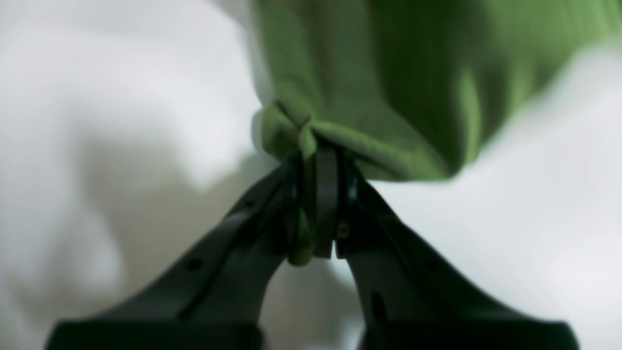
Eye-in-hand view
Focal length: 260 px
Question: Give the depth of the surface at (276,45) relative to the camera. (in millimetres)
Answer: 131 millimetres

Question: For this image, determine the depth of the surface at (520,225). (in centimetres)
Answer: 13.0 centimetres

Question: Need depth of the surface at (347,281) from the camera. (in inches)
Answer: 4.7 inches

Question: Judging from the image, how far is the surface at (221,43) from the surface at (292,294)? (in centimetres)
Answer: 14.6 centimetres

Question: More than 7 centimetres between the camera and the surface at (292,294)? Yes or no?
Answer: yes

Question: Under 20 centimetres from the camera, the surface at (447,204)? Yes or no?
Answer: yes

